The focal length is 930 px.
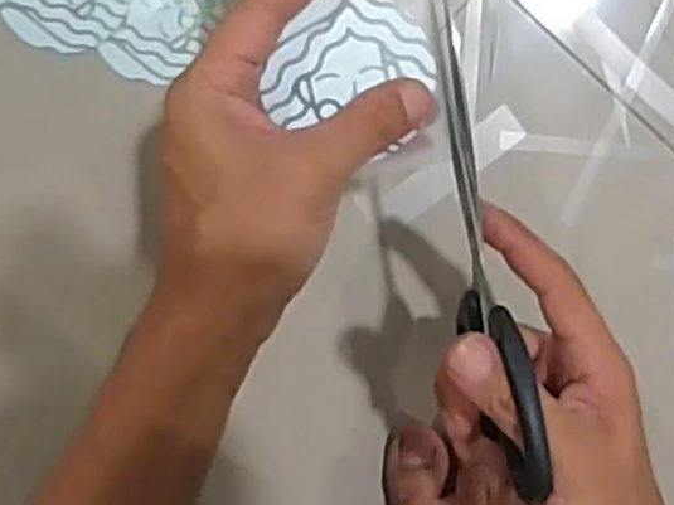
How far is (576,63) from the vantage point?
485 mm

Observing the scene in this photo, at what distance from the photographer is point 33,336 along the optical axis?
0.514 m

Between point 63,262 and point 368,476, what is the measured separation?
20.0cm

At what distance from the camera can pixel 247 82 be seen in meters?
0.347

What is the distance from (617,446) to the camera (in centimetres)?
35.3

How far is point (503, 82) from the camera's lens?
19.24 inches

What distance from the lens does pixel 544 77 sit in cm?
48.8

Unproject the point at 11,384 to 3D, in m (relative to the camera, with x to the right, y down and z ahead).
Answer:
(-0.168, 0.069, 0.517)

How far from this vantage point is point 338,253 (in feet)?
1.656

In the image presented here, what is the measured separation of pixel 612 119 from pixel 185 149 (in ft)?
0.830

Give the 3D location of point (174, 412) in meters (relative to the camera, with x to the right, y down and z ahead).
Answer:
(-0.055, 0.056, 0.339)

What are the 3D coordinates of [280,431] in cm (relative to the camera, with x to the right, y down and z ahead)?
(-2.8, 9.8, 52.0)

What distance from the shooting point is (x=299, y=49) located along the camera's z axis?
0.369 meters

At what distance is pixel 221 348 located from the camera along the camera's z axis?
0.341 m
